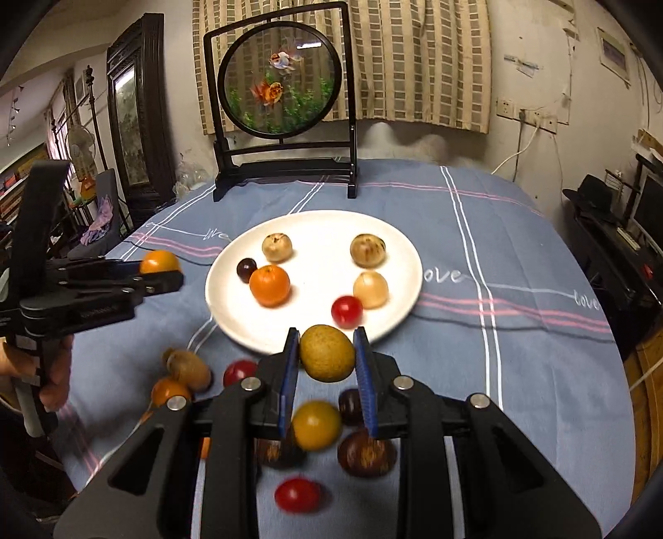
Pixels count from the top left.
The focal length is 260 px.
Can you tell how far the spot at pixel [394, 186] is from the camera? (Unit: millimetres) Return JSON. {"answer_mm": 520}
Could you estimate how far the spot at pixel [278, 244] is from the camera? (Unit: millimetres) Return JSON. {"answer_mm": 331}
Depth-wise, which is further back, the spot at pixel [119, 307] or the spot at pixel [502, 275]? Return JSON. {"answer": "spot at pixel [502, 275]"}
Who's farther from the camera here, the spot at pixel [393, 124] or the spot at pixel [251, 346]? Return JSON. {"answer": "spot at pixel [393, 124]"}
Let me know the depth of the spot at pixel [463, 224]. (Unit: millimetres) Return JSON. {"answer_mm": 380}
